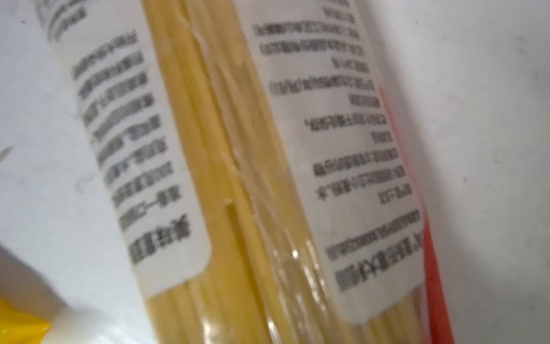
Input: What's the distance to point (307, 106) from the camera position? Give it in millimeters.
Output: approx. 76 mm
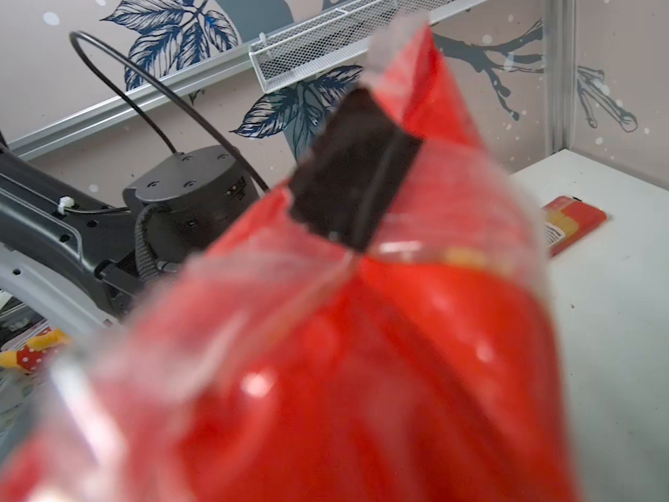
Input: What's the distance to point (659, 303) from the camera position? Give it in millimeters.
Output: approx. 395 mm
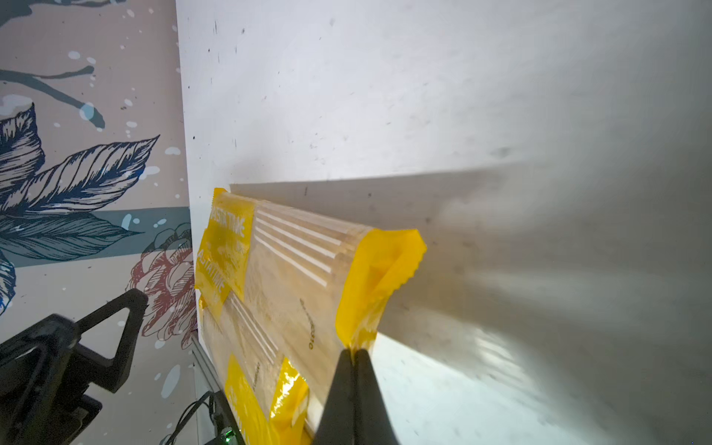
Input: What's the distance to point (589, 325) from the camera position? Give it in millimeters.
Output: approx. 80 mm
